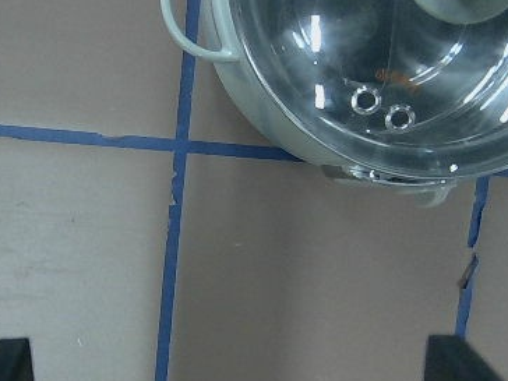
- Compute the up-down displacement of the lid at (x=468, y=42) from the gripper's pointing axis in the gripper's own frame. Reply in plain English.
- It's 0.083 m up.
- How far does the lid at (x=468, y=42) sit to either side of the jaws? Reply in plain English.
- About 0.177 m to the right.
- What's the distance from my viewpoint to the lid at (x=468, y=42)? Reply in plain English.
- 0.442 m.
